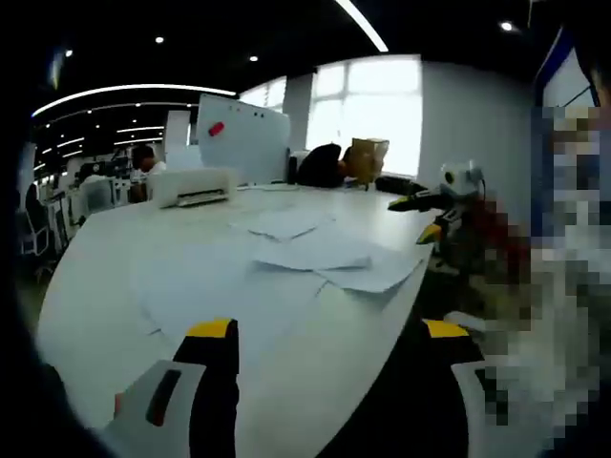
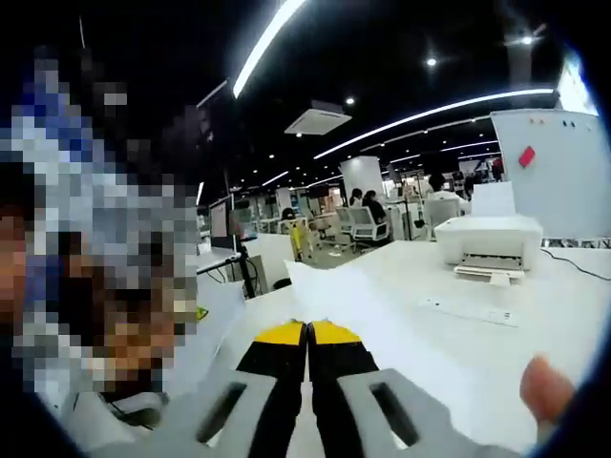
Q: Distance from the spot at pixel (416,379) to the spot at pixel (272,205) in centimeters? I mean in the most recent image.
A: 517.8cm
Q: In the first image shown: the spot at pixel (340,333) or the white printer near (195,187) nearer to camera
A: The spot at pixel (340,333)
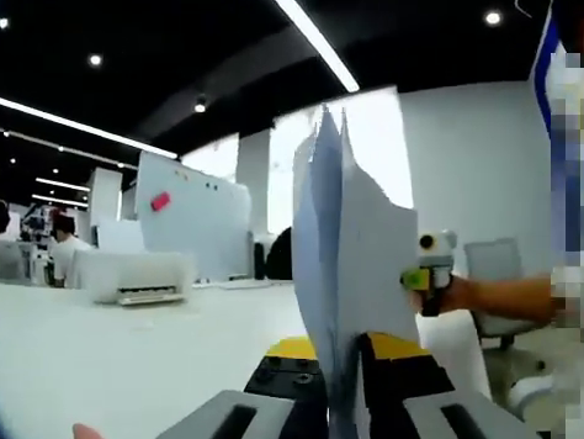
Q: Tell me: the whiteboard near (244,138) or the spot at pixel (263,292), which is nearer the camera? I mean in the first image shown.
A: The spot at pixel (263,292)
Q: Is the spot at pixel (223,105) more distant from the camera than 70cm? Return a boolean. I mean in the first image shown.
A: True
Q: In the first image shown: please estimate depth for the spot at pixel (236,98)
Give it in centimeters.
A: 370.5cm
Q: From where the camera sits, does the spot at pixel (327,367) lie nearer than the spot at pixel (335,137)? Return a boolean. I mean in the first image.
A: True
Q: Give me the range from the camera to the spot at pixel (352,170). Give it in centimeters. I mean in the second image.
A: 528.3cm
